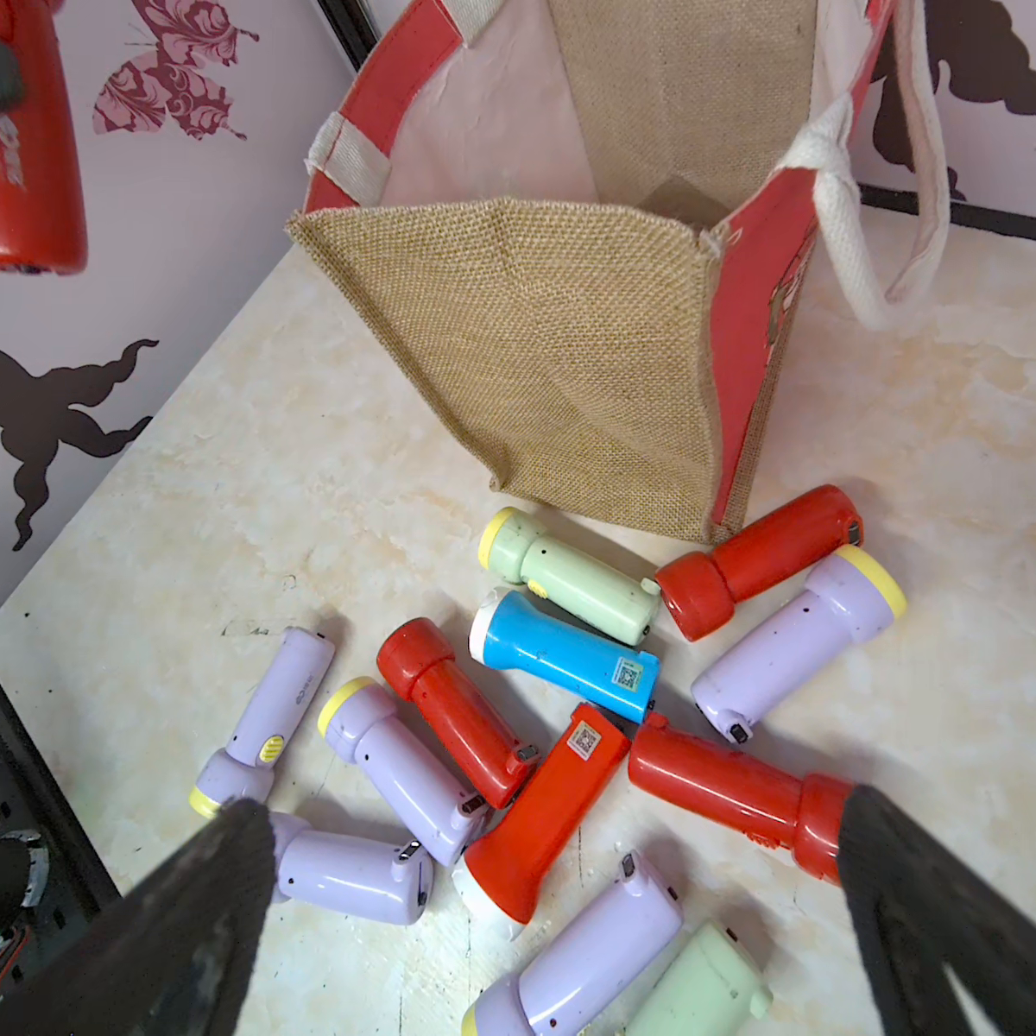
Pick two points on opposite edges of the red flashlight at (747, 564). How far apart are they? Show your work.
Physical span ~ 12.1 cm
Edges: (669, 609), (852, 505)
Span in pixels = sqrt((852 - 669)**2 + (609 - 505)**2) = 210 px
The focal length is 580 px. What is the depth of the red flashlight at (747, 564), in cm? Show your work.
Depth = focal length * physical span / span in pixels = 580 * 12.1 / 210 = 33.4 cm
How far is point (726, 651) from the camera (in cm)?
36.0
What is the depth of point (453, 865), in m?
0.34
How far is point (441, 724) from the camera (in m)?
0.36
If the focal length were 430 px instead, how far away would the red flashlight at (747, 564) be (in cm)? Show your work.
Depth = focal length * physical span / span in pixels = 430 * 12.1 / 210 = 24.8 cm
